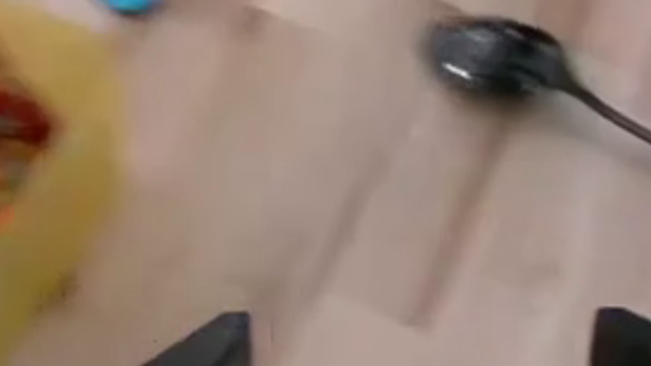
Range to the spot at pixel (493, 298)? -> roughly 29.2 centimetres
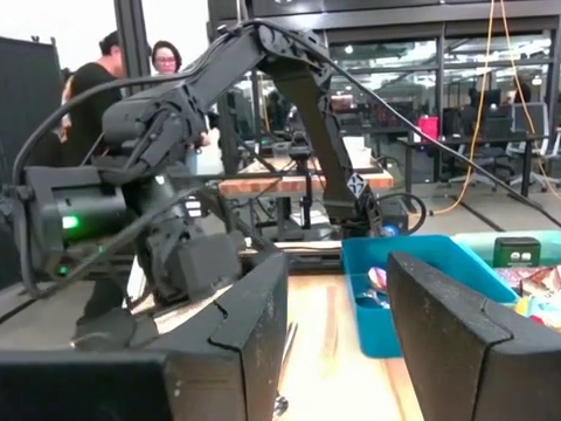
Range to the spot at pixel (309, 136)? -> roughly 57.4 centimetres
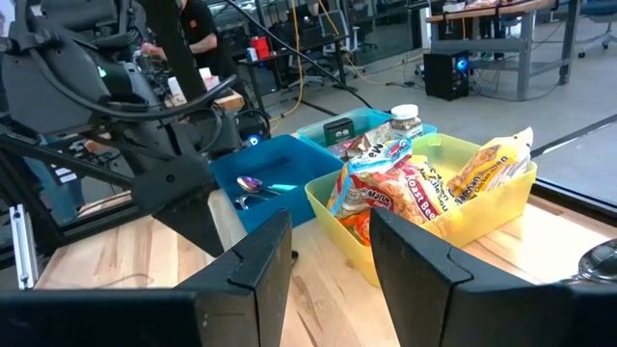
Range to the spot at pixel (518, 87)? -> roughly 287.5 centimetres
